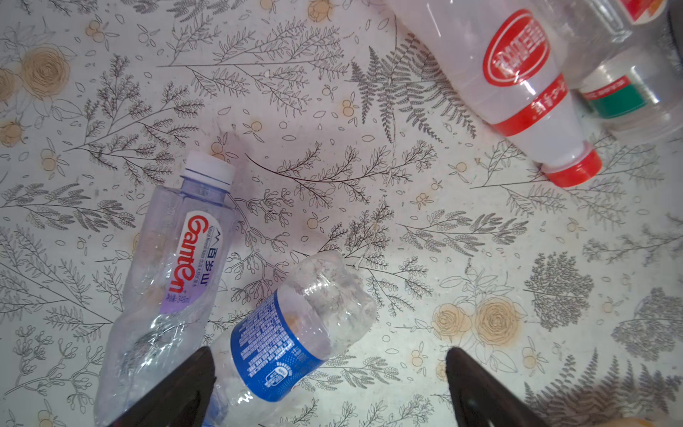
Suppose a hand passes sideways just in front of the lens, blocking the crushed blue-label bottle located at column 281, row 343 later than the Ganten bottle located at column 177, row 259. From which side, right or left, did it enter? left
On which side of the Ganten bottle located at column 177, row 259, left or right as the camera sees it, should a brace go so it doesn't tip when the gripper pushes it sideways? left
